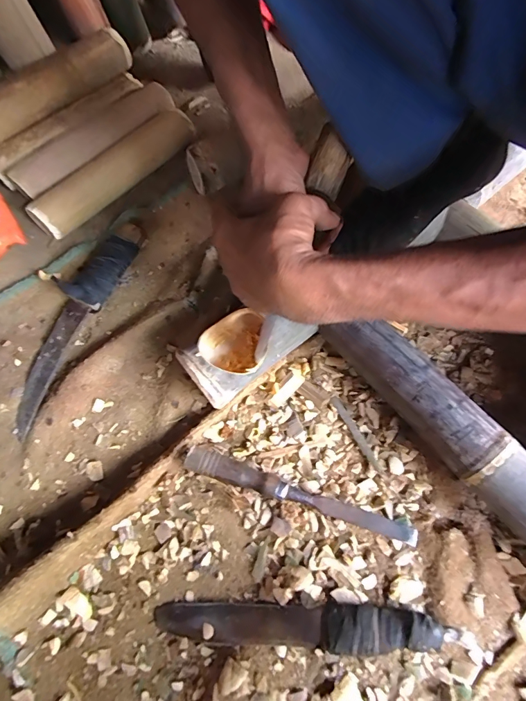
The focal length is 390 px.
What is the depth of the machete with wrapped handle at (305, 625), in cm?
36.0
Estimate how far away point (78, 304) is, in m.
0.477
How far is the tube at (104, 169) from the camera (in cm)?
57.8
